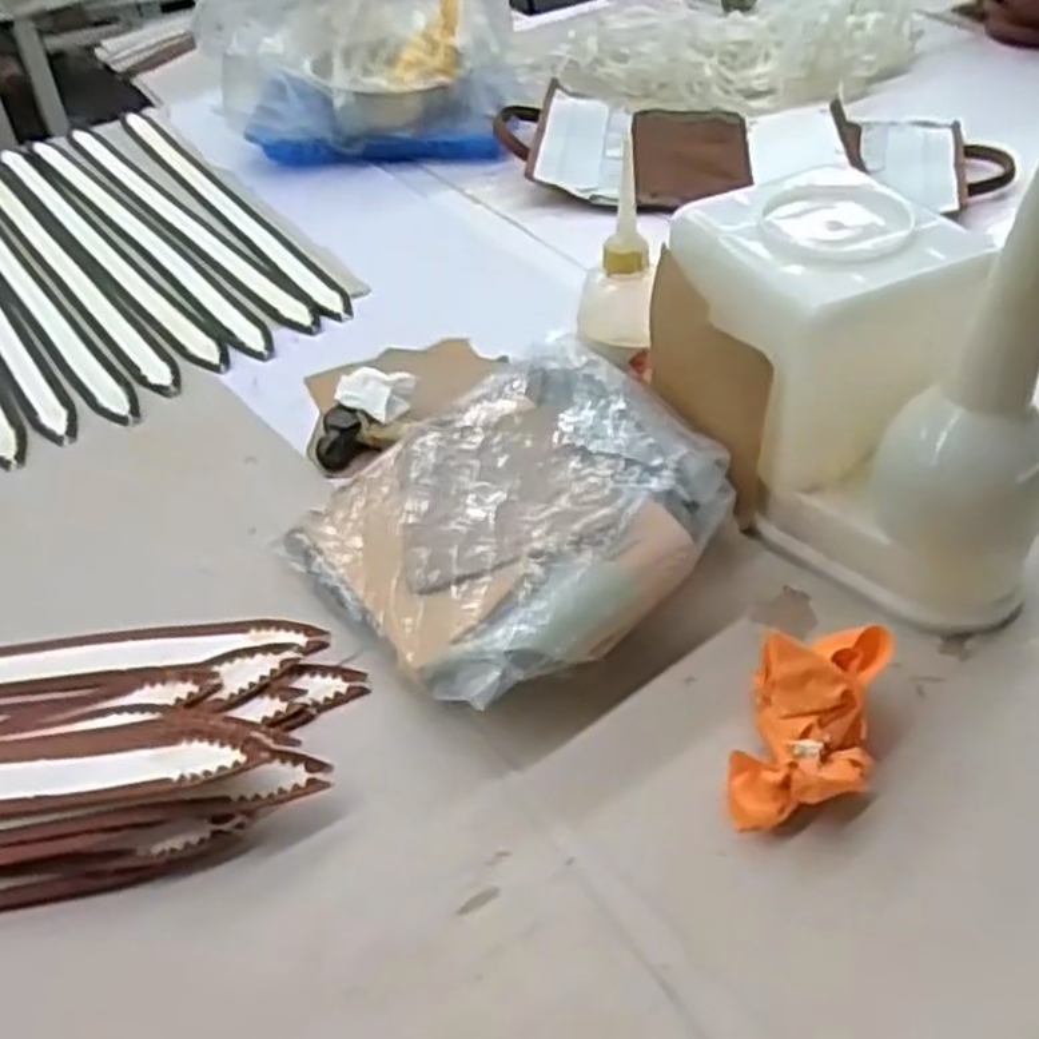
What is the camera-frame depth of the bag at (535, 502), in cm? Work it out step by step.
Edges: (389, 648), (664, 405)
Physical span across the view ≈ 21.3 cm
Span in the image = √((664 − 389)² + (648 − 405)²) = 367 px
Focal length ≈ 1020 px
Distance = focal length × physical span ÷ span in the image = 1020 × 21.3 ÷ 367 = 59.2 cm
